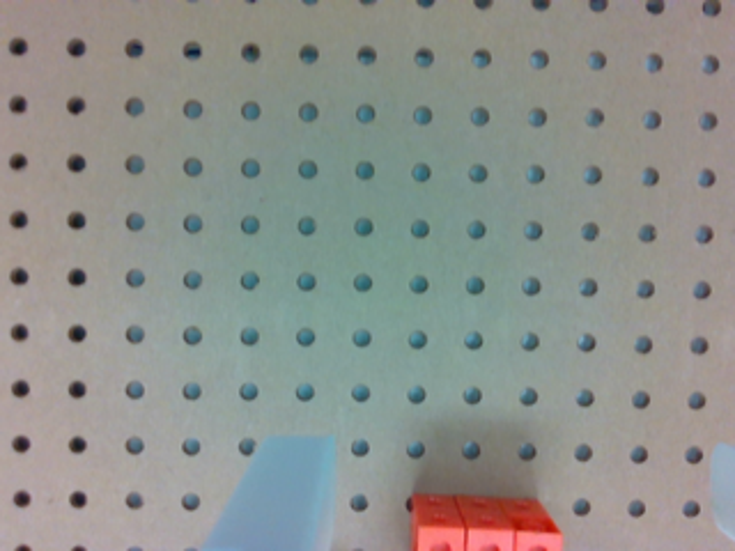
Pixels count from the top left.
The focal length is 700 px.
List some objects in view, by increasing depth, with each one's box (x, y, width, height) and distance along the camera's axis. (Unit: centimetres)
1. red plastic block: [411, 494, 55, 57], 28.2 cm
2. red plastic block: [455, 496, 59, 55], 28.3 cm

